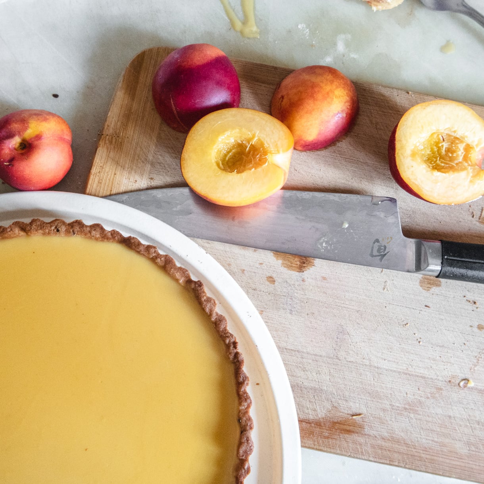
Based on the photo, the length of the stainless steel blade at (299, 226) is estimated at 20.9 cm.
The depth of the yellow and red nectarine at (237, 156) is 33.8 cm.
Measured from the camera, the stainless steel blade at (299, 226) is 34.8 cm away.
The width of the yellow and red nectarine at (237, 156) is 6.6 cm.
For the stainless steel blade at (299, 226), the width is 3.8 cm.
